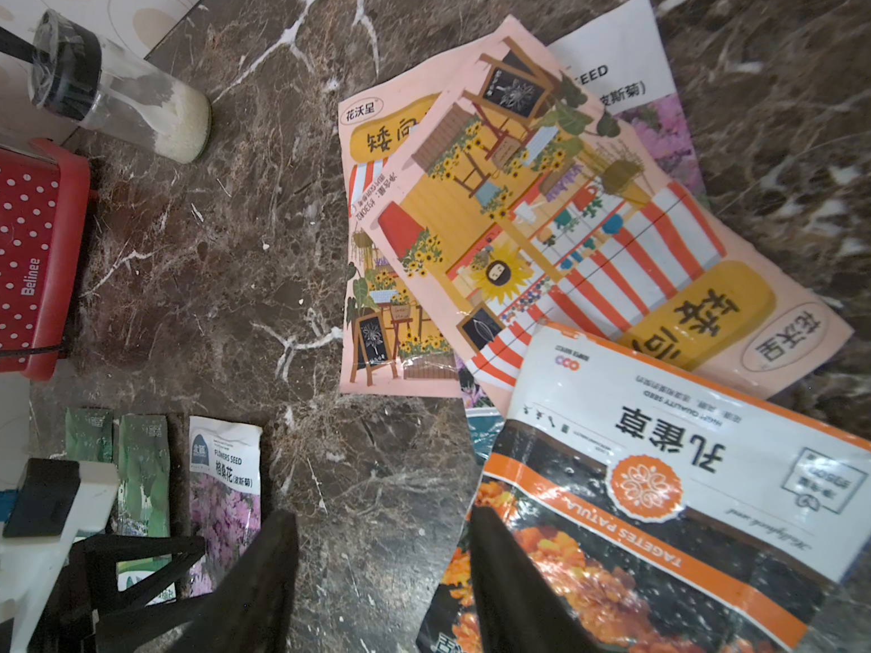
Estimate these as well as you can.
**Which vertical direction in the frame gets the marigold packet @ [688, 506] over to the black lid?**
up

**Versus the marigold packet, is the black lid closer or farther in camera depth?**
farther

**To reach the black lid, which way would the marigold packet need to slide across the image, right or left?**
left

